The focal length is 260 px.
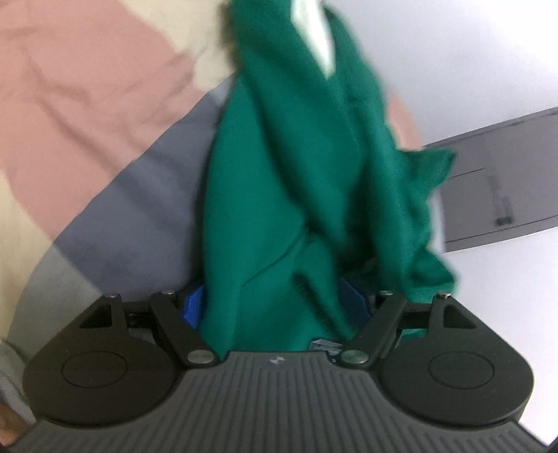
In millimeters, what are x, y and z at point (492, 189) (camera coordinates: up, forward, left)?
(228, 1253, -1365)

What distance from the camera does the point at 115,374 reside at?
0.153 ft

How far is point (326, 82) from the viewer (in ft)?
0.713

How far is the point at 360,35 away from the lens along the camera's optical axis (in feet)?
4.087

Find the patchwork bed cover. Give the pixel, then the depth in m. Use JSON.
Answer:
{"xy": [87, 87], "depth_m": 0.111}

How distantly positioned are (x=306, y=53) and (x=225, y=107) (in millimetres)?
97

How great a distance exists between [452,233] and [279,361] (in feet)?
5.433

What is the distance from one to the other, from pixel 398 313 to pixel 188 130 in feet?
0.557

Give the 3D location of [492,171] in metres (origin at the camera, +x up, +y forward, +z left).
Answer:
(0.363, 1.297, -1.439)

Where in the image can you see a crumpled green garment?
[279,174]

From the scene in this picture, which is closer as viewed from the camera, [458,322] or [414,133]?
[458,322]

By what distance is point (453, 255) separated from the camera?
50.08 inches

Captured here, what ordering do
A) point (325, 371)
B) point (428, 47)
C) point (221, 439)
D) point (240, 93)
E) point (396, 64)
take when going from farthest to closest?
point (396, 64), point (428, 47), point (240, 93), point (325, 371), point (221, 439)

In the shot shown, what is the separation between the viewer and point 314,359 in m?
0.061

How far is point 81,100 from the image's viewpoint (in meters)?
0.108

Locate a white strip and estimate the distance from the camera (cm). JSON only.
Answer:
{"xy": [314, 38], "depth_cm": 22.8}

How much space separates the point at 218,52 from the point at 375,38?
157.2 cm

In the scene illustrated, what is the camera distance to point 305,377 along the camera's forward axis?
54 millimetres

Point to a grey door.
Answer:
(505, 195)

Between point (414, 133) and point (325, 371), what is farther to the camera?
point (414, 133)

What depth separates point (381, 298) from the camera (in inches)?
4.06
